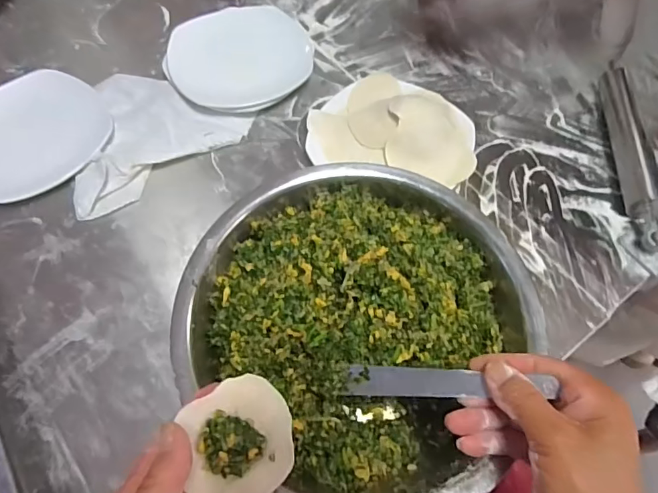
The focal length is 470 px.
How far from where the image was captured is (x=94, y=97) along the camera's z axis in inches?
22.46

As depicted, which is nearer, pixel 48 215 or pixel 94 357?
pixel 94 357

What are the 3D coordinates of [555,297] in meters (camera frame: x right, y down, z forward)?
(0.227, 0.049, 0.484)

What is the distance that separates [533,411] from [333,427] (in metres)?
0.15

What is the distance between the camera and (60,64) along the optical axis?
61.5 centimetres

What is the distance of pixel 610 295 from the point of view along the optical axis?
0.49 metres

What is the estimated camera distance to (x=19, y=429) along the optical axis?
0.41 m

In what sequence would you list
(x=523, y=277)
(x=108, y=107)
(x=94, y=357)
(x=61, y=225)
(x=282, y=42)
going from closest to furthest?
(x=523, y=277) → (x=94, y=357) → (x=61, y=225) → (x=108, y=107) → (x=282, y=42)

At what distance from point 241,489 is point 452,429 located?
0.14 metres

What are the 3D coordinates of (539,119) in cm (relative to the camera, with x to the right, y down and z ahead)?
(26.7, -16.2, 59.4)

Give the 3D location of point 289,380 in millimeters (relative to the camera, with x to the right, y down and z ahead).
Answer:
(-31, 103, 372)

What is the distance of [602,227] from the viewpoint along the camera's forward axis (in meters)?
0.52

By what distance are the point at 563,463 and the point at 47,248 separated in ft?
1.62

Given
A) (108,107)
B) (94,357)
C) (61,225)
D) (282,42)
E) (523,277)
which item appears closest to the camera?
(523,277)

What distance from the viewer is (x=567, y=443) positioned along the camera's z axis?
271 mm

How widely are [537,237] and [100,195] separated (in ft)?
1.57

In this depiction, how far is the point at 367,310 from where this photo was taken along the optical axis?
37.6 centimetres

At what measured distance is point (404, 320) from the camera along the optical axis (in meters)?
0.37

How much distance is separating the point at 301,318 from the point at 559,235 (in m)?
0.32

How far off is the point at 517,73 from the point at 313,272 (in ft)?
1.49

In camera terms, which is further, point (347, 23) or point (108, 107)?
point (347, 23)

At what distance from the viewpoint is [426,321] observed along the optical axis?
37.4cm

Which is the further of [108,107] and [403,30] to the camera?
[403,30]
